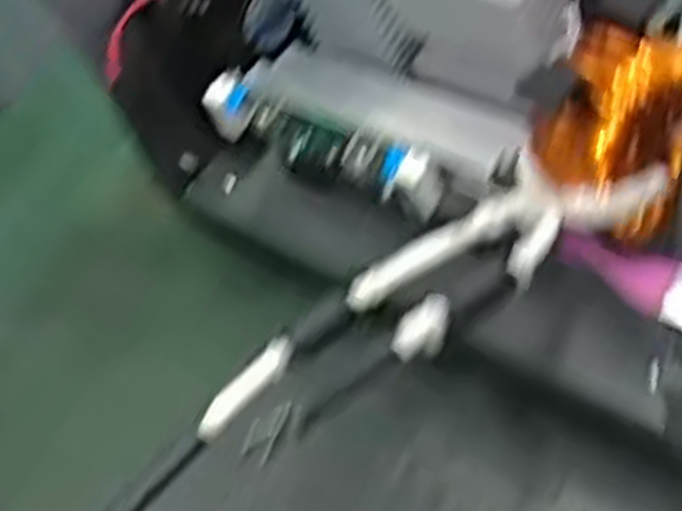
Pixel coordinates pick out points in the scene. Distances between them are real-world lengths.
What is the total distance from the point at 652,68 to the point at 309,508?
0.202 metres

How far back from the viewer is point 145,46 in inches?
18.11

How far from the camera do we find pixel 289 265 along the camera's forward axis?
0.479 m

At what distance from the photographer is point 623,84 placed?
0.354m

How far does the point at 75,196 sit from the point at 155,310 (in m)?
0.076

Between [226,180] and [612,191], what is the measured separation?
0.693 feet

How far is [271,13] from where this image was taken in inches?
18.81

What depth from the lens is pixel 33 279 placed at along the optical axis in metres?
0.523

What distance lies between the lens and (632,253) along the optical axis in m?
0.372

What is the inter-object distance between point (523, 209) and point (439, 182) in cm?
3.6

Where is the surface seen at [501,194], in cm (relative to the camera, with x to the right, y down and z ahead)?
(5.8, -2.3, 39.2)

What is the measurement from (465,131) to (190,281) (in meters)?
0.158

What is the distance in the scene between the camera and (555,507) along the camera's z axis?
0.412 metres

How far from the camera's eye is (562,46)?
0.403 meters

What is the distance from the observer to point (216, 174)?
20.53 inches

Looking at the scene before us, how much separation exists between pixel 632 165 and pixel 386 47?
129 mm

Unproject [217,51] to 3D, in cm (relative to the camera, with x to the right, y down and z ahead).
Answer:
(-5.4, -9.1, 48.4)

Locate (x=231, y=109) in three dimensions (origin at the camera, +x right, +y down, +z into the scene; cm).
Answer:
(-4.4, -6.0, 44.7)
